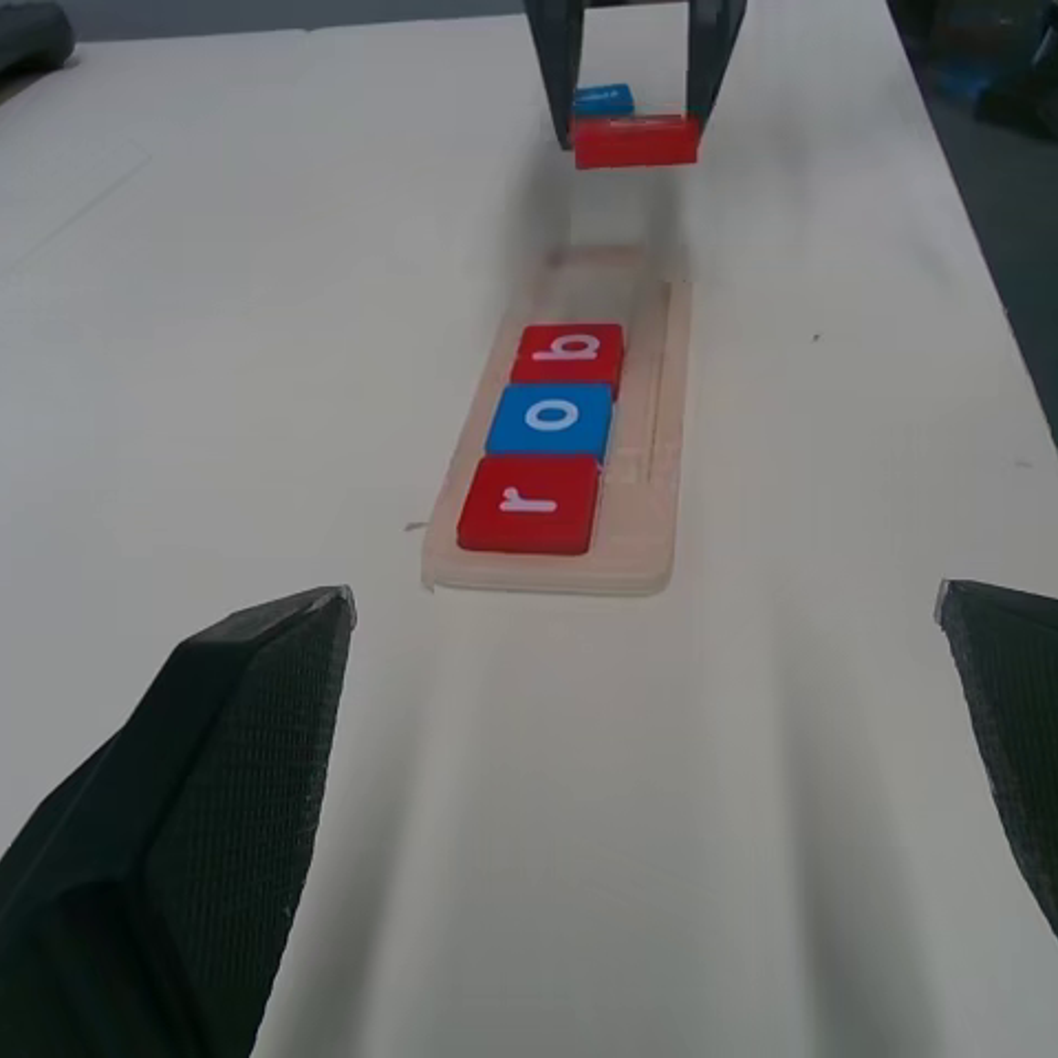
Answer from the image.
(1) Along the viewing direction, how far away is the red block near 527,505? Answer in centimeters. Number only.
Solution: 20.9
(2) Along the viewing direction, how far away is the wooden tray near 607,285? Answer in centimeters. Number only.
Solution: 29.6
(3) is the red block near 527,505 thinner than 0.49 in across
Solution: No
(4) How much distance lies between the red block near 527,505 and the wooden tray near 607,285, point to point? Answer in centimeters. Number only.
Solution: 11.9
